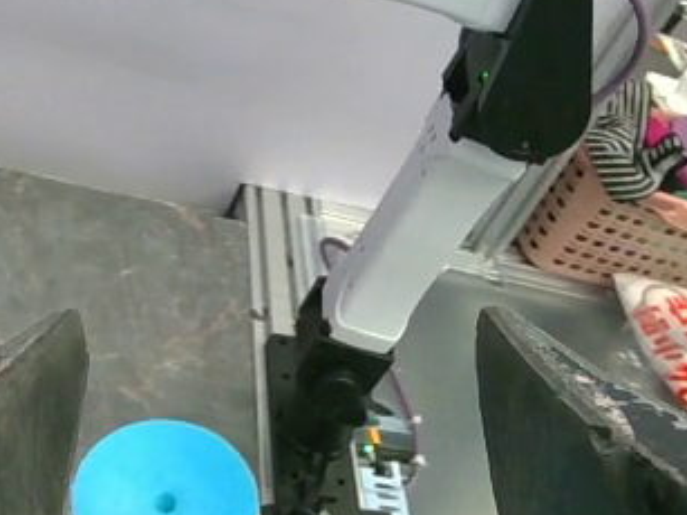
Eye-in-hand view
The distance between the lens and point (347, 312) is 631 millimeters.
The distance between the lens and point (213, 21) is 817 millimeters.
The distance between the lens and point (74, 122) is 876 millimeters.
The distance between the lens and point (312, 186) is 989 millimeters.
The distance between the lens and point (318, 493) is 706 millimeters.
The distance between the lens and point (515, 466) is 122 millimeters.
